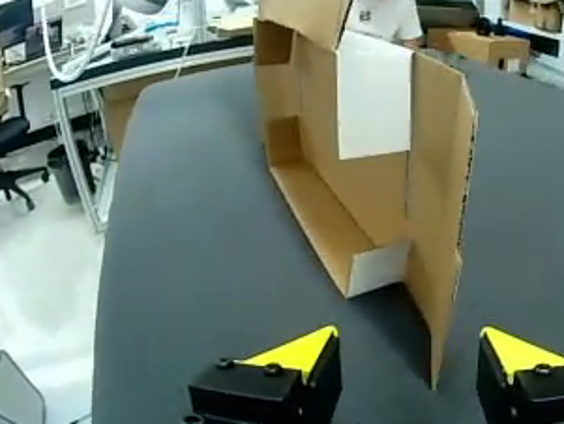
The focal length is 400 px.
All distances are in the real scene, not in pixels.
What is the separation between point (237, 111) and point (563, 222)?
0.43 meters

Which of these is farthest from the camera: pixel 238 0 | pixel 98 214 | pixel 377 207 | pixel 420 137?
pixel 238 0

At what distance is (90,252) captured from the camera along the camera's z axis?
162.3 cm

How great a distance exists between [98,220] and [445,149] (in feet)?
5.57

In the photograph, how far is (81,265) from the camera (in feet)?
5.09

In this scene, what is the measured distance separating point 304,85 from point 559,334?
278 mm

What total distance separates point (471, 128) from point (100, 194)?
1.97 metres

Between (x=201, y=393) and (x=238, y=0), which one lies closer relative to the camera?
(x=201, y=393)

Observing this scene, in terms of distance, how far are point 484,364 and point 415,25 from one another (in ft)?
5.93

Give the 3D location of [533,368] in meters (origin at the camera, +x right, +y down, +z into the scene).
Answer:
(0.055, 0.038, 0.073)

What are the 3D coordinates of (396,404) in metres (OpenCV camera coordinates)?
(0.047, 0.091, 0.164)

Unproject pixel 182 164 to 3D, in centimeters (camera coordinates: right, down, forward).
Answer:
(-10.9, -4.8, 41.4)

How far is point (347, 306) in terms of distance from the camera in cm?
22.2

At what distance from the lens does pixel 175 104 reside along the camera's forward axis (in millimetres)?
611

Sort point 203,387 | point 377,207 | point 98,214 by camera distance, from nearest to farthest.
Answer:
point 203,387 → point 377,207 → point 98,214

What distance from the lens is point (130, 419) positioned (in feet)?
0.57

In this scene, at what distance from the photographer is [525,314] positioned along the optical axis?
0.622 feet

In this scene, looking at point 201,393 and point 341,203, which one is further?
point 341,203

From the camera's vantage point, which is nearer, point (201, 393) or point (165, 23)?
point (201, 393)

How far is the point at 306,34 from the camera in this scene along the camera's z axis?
18.3 centimetres

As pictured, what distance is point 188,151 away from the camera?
0.44 metres

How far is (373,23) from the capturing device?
152.0 cm

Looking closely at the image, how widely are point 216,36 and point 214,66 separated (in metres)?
0.12
